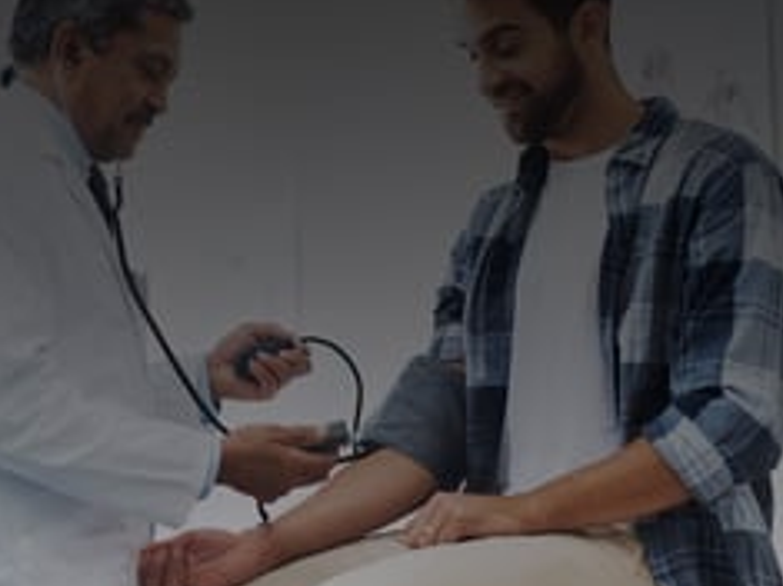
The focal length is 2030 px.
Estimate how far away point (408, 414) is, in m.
2.26
